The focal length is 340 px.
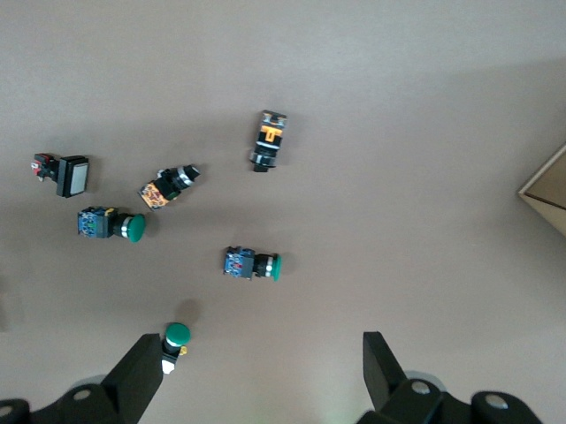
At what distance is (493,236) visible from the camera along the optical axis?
0.501 metres

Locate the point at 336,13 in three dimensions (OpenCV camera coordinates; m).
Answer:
(0.060, -0.235, 0.398)

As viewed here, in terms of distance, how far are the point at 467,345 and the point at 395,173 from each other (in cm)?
33.2

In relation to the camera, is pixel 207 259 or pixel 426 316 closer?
pixel 207 259

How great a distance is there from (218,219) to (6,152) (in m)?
0.285

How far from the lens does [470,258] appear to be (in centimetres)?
51.2

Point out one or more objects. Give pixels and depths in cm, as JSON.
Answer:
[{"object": "cardboard box", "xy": [546, 190], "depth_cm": 44.0}]

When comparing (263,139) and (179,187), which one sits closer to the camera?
(263,139)

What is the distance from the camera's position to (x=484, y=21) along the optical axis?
1.331 ft

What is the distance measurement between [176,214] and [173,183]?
54 millimetres

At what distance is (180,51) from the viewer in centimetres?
40.7

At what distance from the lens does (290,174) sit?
46.1 cm

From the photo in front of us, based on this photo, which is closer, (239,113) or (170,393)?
(239,113)

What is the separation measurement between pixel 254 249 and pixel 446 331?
1.129 feet

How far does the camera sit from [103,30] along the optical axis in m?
0.397

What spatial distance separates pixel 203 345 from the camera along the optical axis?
55.1cm

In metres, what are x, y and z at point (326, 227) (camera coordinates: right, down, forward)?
(0.059, 0.020, 0.488)

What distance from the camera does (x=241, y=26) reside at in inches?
15.74
